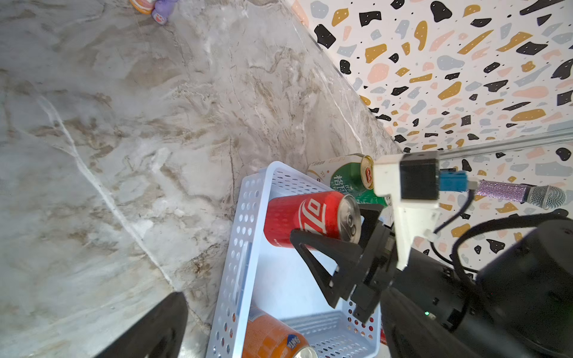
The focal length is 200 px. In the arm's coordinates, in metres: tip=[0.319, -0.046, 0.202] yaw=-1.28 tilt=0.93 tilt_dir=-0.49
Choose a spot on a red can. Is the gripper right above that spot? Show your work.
Red can: pixel (325, 213)
Where the gripper would land: (171, 251)
Offset right in the image ~ 0.104 m
Offset up in the image ~ 0.039 m
Image right, in the arm's axes = (cos(yaw), sin(yaw)) = (cos(-1.28), sin(-1.28)) = (0.287, -0.958)
Image up, in the arm's axes = (-sin(yaw), cos(yaw)) = (0.958, 0.287)
Move = offset right * image right + offset up * image up = 0.104 * (0.287, -0.958) + 0.039 * (0.958, 0.287) = (0.067, -0.088) m
Goal = tip + move = (0.319, -0.046) + (0.067, -0.088) = (0.386, -0.134) m
Distance to move = sqrt(0.067**2 + (-0.088)**2) = 0.111 m
Lined up (within 0.02 m)? 0.111 >= 0.02, so no
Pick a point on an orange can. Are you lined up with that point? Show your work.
Orange can: pixel (271, 339)
Where the gripper would land: (171, 251)
Offset right in the image ~ 0.082 m
Offset up in the image ~ -0.087 m
Image right, in the arm's axes = (cos(yaw), sin(yaw)) = (cos(-1.28), sin(-1.28)) = (0.287, -0.958)
Image up, in the arm's axes = (-sin(yaw), cos(yaw)) = (0.958, 0.287)
Move = offset right * image right + offset up * image up = 0.082 * (0.287, -0.958) + (-0.087) * (0.958, 0.287) = (-0.060, -0.104) m
Goal = tip + move = (0.319, -0.046) + (-0.060, -0.104) = (0.259, -0.150) m
Distance to move = sqrt((-0.060)**2 + (-0.104)**2) = 0.120 m
Lined up (within 0.02 m)? 0.120 >= 0.02, so no
